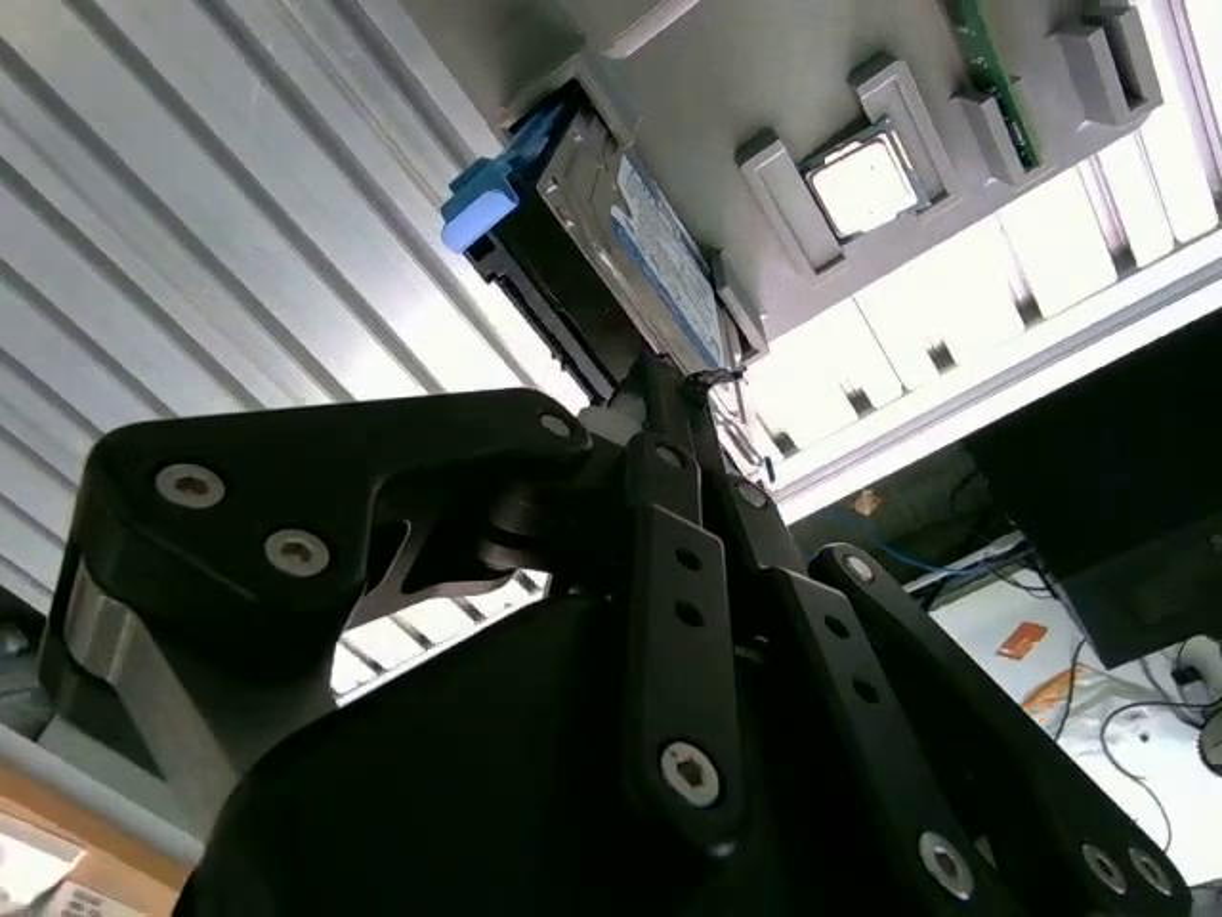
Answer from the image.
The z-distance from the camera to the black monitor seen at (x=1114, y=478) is 1041 millimetres.
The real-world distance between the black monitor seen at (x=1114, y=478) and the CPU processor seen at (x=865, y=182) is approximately 983 millimetres.
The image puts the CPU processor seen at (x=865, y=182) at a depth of 280 millimetres.
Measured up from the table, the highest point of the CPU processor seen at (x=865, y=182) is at 20 millimetres.
